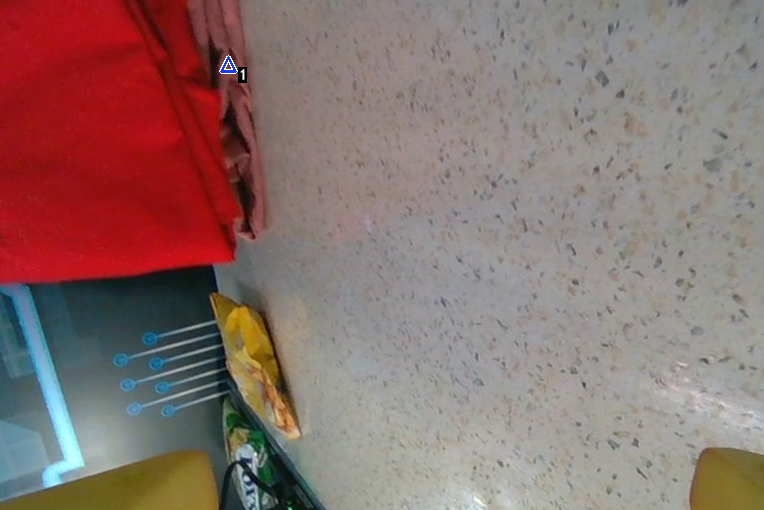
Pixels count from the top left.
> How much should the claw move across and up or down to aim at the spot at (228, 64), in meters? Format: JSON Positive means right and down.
{"right_m": -0.16, "down_m": -0.04}
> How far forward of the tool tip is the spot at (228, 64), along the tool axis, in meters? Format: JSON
{"value_m": 0.35}
